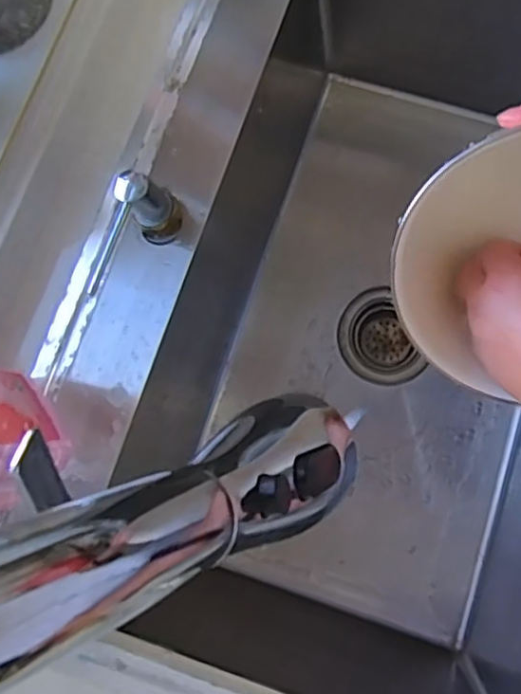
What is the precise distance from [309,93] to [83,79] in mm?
322

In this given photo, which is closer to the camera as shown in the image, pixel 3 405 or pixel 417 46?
pixel 3 405

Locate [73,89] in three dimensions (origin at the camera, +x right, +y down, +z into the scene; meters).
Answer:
(-0.152, -0.215, 0.519)

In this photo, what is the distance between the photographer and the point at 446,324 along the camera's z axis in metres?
0.392

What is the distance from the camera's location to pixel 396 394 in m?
0.701

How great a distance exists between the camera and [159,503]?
16.9 centimetres

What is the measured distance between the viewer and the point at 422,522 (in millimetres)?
677

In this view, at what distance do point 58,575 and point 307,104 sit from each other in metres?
0.718

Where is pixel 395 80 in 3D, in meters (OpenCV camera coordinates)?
(0.164, -0.325, 0.721)

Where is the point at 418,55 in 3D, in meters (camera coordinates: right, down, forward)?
(0.178, -0.330, 0.664)

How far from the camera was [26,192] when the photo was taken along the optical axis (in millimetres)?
524

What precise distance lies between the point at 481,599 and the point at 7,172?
1.958 feet

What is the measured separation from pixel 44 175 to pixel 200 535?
44.2 centimetres

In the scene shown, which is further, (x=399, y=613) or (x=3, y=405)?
(x=399, y=613)

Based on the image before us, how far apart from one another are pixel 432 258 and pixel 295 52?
514 mm

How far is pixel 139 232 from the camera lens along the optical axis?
529 mm

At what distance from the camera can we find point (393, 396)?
70.2 centimetres

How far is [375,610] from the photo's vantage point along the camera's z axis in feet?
2.181

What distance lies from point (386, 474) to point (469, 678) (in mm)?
198

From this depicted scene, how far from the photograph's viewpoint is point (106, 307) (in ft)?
1.739
